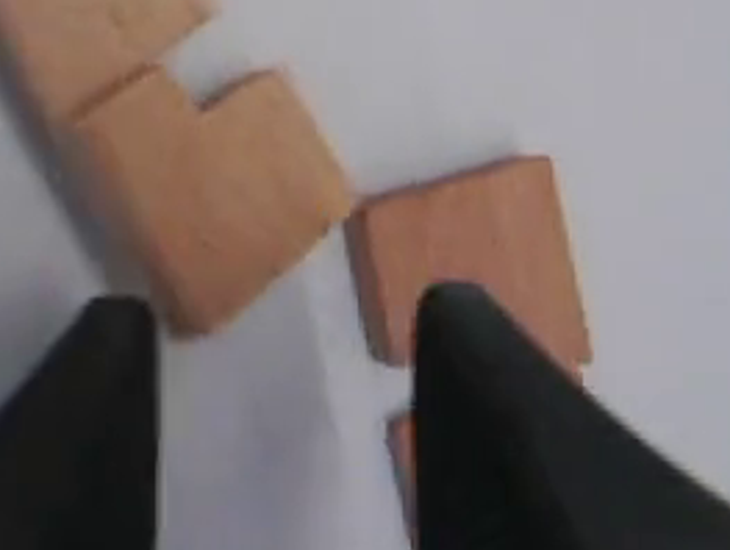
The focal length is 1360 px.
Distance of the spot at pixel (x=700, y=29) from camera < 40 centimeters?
yes

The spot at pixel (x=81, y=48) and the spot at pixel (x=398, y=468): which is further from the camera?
the spot at pixel (x=398, y=468)

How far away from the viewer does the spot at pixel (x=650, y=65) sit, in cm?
around 17.8 centimeters

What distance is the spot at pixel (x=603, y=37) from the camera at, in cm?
around 17.4 centimeters

